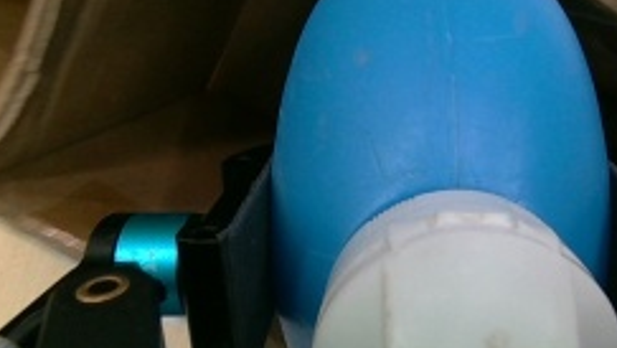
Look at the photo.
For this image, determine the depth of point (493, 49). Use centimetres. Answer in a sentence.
As far as I can tell, point (493, 49) is 8.1 cm from the camera.
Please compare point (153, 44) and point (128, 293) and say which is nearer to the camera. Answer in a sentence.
Comparing point (153, 44) with point (128, 293), the nearer to the camera is point (128, 293).
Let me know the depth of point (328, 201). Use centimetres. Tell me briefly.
Point (328, 201) has a depth from the camera of 8.4 cm.
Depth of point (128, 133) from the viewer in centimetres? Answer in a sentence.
From the viewpoint of this photo, point (128, 133) is 17.9 cm away.
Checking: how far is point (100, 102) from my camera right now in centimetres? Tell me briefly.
The camera is separated from point (100, 102) by 15.3 cm.
